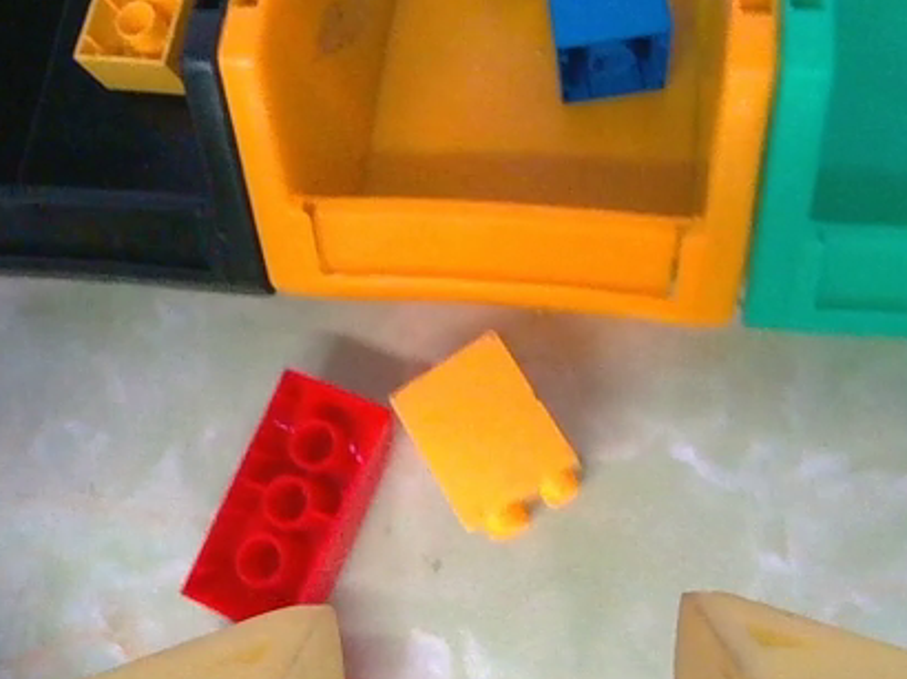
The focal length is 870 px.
Imagine arms parked at each side of the frame. Which arm, right or left, would need to stretch more to reach the red lego @ (290,494)?
1. left
2. right
Answer:
2.
To tow the red lego @ (290,494) over to the yellow lego @ (485,430), which way should the robot drag it, left or right?
1. right
2. left
Answer:
1.
